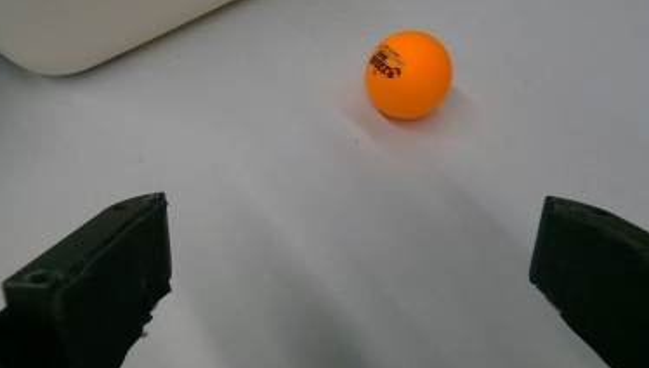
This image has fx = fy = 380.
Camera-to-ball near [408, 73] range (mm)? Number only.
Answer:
162
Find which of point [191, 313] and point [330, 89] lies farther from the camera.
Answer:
point [330, 89]
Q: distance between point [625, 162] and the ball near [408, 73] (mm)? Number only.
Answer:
108
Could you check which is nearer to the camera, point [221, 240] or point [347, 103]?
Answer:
point [221, 240]
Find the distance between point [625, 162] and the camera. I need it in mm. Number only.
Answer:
175
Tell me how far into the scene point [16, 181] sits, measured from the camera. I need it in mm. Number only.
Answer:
175
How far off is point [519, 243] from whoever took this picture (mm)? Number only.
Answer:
156
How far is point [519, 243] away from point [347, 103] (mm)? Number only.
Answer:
103
